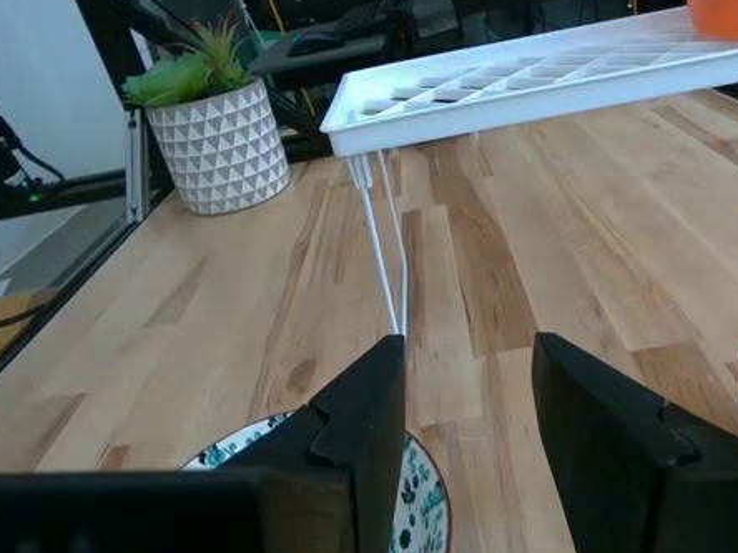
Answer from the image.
Input: Distance, the white rack seen at (507,72) to the potted green plant seen at (201,97)?
Output: ~397 millimetres.
Input: For a two-finger grasp, how wide is the potted green plant?
Output: ~129 millimetres.
